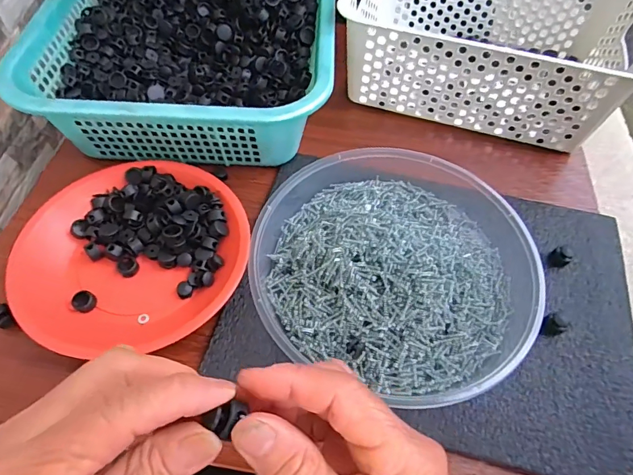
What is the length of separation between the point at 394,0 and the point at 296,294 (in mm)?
435

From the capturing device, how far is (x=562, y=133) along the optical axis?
447 millimetres

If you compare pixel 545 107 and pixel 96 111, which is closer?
pixel 96 111

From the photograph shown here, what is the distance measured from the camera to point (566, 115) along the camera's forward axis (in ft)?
1.394

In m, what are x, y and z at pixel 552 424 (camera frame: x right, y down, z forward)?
(0.175, 0.139, 0.310)

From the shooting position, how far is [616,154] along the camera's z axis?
3.877ft

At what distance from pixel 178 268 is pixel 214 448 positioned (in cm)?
22.9

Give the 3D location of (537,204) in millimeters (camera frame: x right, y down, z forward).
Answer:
(223, -33, 421)

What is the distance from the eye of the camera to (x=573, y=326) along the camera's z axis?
0.352m

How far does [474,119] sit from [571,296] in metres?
0.214

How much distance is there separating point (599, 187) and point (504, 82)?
0.943 meters

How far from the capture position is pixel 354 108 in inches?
19.72

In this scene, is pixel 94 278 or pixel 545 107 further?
pixel 545 107

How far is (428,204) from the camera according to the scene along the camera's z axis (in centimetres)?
40.7

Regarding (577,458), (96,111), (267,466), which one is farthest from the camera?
(96,111)

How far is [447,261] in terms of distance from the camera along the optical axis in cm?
34.9

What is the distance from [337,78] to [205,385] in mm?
414

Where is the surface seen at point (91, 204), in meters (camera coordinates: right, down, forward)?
(-0.213, -0.031, 0.396)

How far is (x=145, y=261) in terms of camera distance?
38.1cm

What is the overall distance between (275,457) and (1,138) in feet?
1.782

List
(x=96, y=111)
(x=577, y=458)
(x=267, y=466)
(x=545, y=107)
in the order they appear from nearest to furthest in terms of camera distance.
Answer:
(x=267, y=466)
(x=577, y=458)
(x=96, y=111)
(x=545, y=107)

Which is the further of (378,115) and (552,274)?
(378,115)

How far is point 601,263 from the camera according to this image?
1.255ft
